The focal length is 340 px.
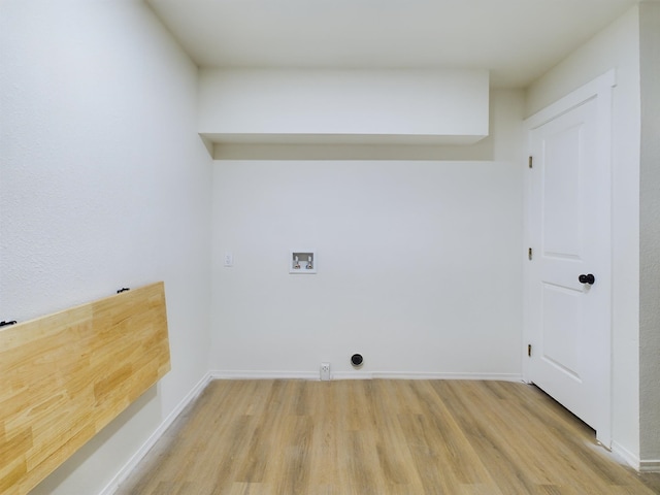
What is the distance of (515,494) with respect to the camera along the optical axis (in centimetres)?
165

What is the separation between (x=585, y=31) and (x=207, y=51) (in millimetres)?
2447

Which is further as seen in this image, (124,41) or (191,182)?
(191,182)

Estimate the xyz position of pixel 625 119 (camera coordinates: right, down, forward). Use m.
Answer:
(1.65, -0.72, 1.92)

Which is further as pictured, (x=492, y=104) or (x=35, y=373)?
(x=492, y=104)

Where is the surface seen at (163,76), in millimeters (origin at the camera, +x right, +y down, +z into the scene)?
(-1018, -1043, 2094)

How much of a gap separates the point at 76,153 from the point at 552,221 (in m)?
2.95

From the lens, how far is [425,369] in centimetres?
299

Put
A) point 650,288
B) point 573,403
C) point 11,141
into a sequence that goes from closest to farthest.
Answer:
point 11,141 < point 650,288 < point 573,403

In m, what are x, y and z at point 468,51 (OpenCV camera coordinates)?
(0.96, -1.35, 2.36)

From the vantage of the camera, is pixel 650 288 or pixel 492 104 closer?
pixel 650 288

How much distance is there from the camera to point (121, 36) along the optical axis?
5.47ft

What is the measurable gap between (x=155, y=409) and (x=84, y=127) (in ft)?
5.23

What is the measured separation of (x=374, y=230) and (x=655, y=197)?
5.84 feet

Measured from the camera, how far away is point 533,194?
9.21ft

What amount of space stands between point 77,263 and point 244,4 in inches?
62.9

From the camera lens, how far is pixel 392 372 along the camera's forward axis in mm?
2990

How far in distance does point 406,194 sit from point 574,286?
1392 mm

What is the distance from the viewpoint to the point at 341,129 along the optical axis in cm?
262

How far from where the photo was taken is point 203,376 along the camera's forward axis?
2842 mm

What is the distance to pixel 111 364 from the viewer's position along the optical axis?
152 cm

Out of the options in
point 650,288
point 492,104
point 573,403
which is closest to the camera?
point 650,288

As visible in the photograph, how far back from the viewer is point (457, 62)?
2.51m
